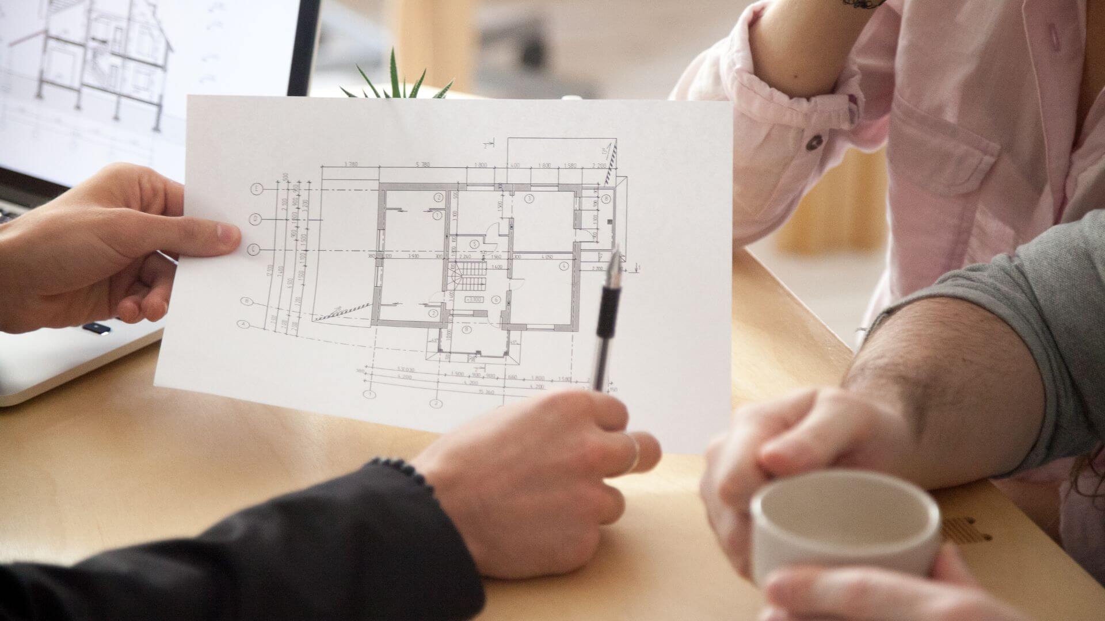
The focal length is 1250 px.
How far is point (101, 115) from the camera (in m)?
0.93
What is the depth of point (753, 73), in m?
0.90
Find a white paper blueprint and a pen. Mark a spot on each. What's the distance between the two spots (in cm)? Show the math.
White paper blueprint: at (456, 255), depth ≈ 72.7 cm
Pen: at (607, 318), depth ≈ 62.4 cm
Offset in the image plane ≈ 9.0 cm
Depth offset = 72.7 - 62.4 = 10.3 cm
Straight-line distance = √(offset in the image plane² + depth offset²) = √(9.0² + 10.3²) = 13.7 cm
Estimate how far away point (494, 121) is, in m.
0.73
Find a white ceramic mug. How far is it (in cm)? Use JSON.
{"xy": [844, 524], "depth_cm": 50.3}
